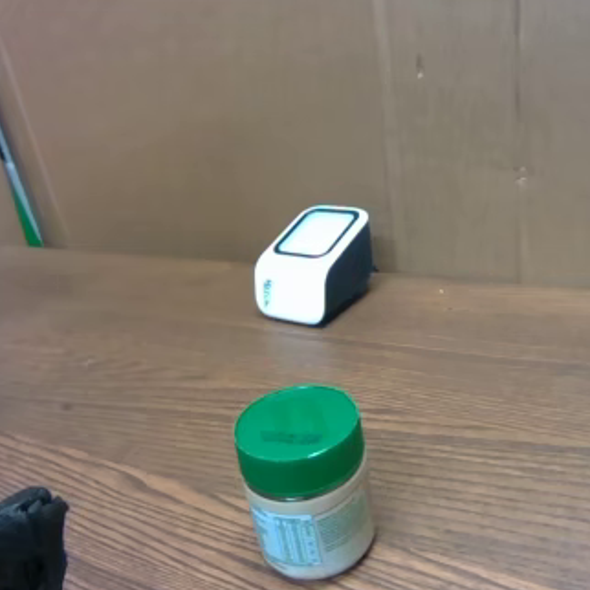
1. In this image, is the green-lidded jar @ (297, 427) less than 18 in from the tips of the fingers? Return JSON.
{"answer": true}
